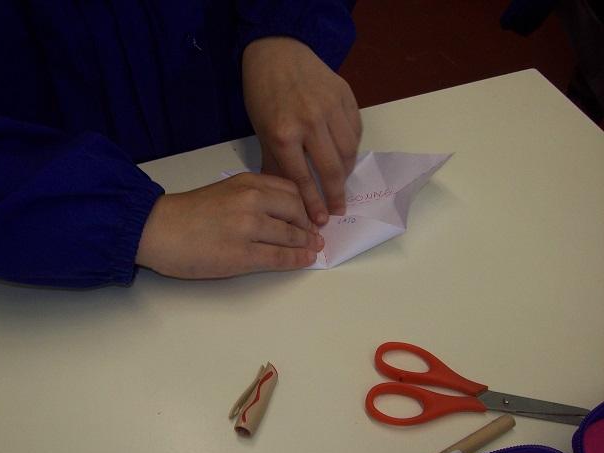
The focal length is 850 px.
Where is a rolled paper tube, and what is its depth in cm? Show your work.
Location: (257, 401)
Edges: (241, 434), (273, 366)
Apparent size = √((273 - 241)² + (434 - 366)²) = 75 px
Real size ≈ 5.3 cm
Depth = focal length · real size / apparent size = 850 · 5.3 / 75 = 60.1 cm
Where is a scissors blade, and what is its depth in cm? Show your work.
Location: (533, 407)
Edges: (478, 397), (583, 417)
Apparent size = √((583 - 478)² + (417 - 397)²) = 107 px
Real size ≈ 7.6 cm
Depth = focal length · real size / apparent size = 850 · 7.6 / 107 = 60.4 cm
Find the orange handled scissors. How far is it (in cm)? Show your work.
Location: (453, 402)
Edges: (375, 386), (583, 418)
Apparent size = √((583 - 375)² + (418 - 386)²) = 210 px
Real size ≈ 15.0 cm
Depth = focal length · real size / apparent size = 850 · 15.0 / 210 = 60.7 cm
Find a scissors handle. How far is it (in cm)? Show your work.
Location: (424, 399)
Edges: (364, 401), (486, 407)
Apparent size = √((486 - 364)² + (407 - 401)²) = 122 px
Real size ≈ 8.7 cm
Depth = focal length · real size / apparent size = 850 · 8.7 / 122 = 60.6 cm
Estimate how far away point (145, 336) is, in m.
0.654
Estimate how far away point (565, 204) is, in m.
0.746
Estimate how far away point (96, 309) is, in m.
0.673
